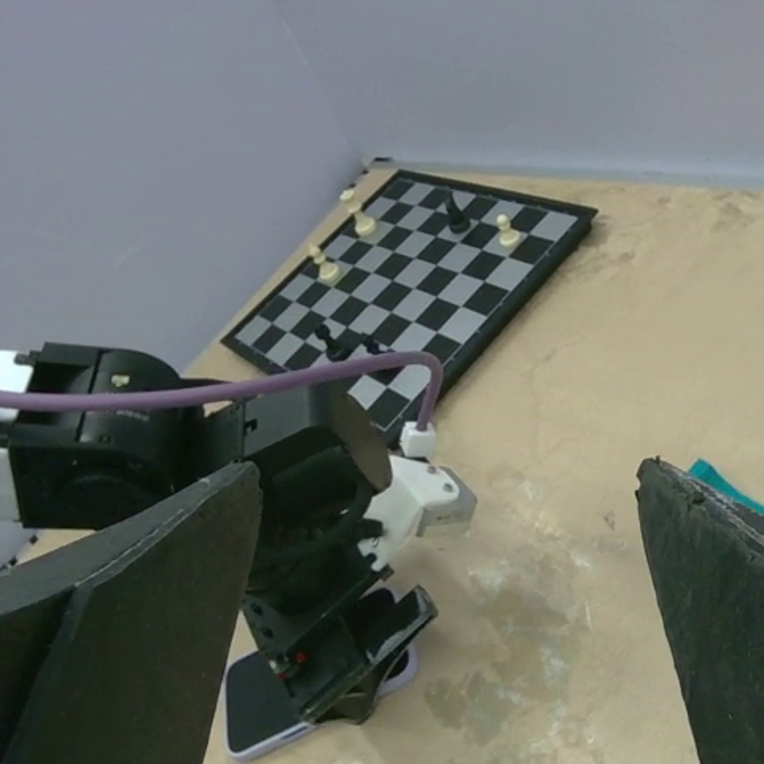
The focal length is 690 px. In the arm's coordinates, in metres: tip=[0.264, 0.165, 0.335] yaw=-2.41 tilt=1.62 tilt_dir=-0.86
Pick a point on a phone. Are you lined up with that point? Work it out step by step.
Phone: at (266, 725)
Going straight down, the gripper lands: below the picture
Error right in the picture ≈ -0.262 m
Error up in the picture ≈ 0.096 m
Picture right, in the arm's axes = (cos(yaw), sin(yaw)) = (cos(-2.41), sin(-2.41)) = (-0.744, -0.668)
Picture up, in the arm's axes = (-sin(yaw), cos(yaw)) = (0.668, -0.744)
Move = error right × picture right + error up × picture up = -0.262 × (-0.744, -0.668) + 0.096 × (0.668, -0.744) = (0.259, 0.104) m
New position = tip + move = (0.264, 0.165) + (0.259, 0.104) = (0.523, 0.269) m
Length of the move = √(0.259² + 0.104²) = 0.279 m
Lined up (within 0.02 m)? 0.279 ≥ 0.02, so no
